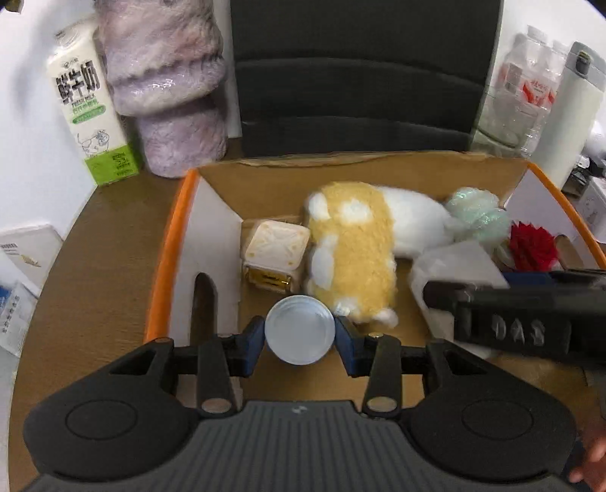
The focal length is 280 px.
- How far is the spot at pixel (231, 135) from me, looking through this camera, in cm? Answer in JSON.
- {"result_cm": 33.2}
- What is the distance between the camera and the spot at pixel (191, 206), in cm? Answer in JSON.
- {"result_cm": 17.3}
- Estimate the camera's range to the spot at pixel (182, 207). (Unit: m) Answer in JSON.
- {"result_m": 0.165}
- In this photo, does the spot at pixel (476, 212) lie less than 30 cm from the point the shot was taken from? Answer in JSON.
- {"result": true}
